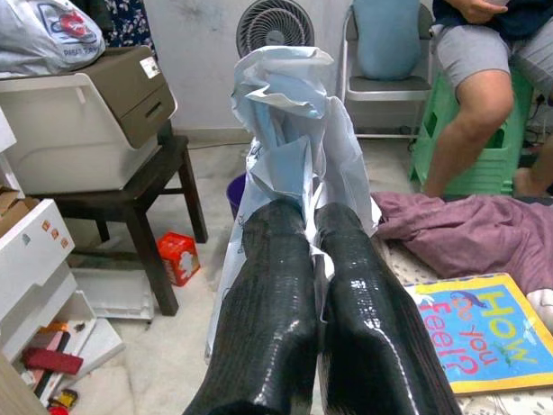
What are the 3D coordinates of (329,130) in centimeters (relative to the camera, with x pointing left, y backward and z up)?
(-1.4, -10.1, 2.1)

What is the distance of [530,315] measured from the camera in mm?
513

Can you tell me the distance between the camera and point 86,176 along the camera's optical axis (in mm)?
867

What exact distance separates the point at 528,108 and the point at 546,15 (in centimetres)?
25.9

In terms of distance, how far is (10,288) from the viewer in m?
0.71

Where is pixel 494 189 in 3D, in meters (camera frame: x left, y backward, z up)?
(-0.758, -1.273, 0.063)

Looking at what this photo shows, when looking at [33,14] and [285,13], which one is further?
[285,13]

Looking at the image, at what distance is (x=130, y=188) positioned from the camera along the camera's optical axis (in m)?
0.90

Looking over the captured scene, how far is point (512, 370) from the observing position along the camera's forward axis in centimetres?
45.9

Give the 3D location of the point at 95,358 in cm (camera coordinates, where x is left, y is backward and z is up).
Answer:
(47.0, -95.8, -39.1)

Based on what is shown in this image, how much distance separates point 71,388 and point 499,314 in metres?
0.96

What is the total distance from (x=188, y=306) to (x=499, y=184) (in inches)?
43.68

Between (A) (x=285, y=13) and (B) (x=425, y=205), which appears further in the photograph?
(A) (x=285, y=13)

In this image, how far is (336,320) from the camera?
61mm

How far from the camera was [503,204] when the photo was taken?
626mm

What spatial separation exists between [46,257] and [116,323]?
0.36 m

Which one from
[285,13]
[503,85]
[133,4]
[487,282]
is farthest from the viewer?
[133,4]

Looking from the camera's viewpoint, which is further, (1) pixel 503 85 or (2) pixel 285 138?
(1) pixel 503 85

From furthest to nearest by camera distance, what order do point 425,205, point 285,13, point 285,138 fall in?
point 285,13, point 425,205, point 285,138

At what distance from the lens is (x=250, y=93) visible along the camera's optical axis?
9.3 centimetres

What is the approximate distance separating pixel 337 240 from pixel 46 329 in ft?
3.88

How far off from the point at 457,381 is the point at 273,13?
105.5 centimetres

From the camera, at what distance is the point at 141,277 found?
3.376ft
